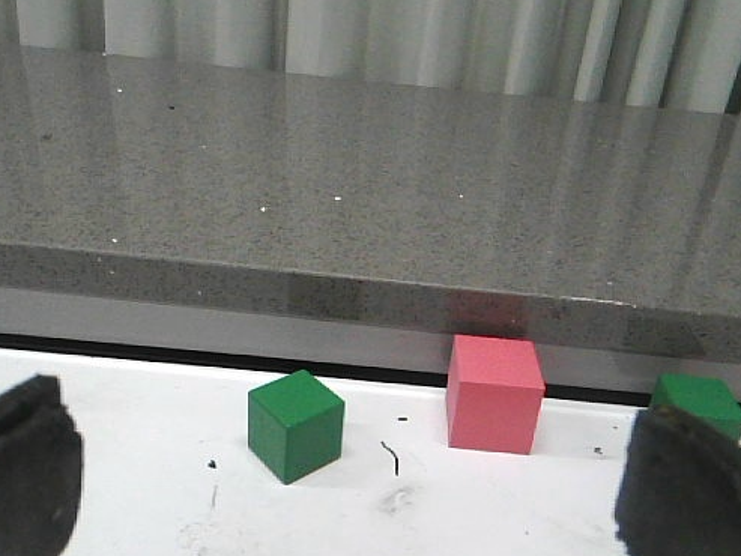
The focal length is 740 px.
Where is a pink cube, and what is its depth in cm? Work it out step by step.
Location: (495, 382)
Edge pixels: (491, 449), (500, 338)
Span in pixels = √((500 − 491)² + (449 − 338)²) = 111 px
True span ≈ 8.1 cm
Distance = focal length × true span ÷ span in pixels = 740 × 8.1 ÷ 111 = 54.0 cm
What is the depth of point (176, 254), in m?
0.56
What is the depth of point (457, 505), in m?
0.49
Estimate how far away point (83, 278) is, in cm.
57.2
